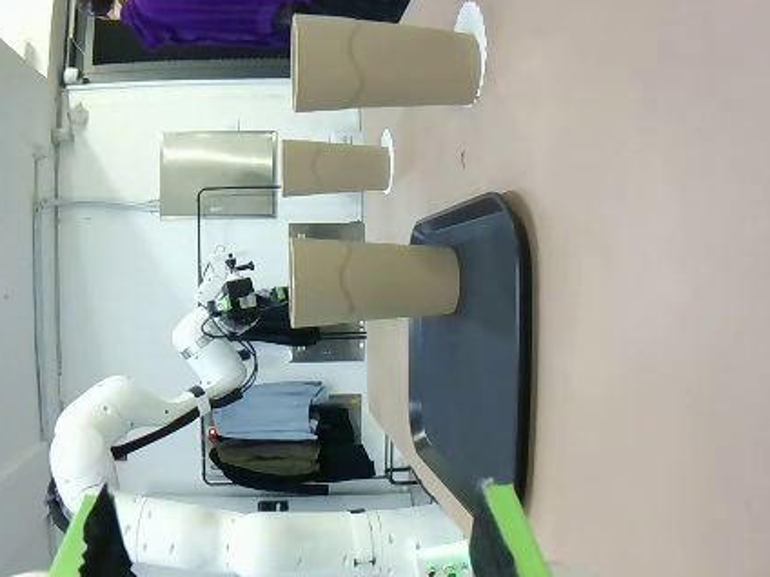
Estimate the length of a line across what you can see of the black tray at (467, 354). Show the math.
Physical span ≈ 25.8 cm
Opposite edges: (470, 202), (470, 507)
Span in pixels = 507 − 202 = 305 px
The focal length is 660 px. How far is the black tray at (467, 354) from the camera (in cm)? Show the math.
Distance from the camera = focal length × physical span / span in pixels = 660 × 25.8 / 305 = 55.8 cm
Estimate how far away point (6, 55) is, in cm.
336.6
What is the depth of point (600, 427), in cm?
33.8
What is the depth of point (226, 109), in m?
4.22
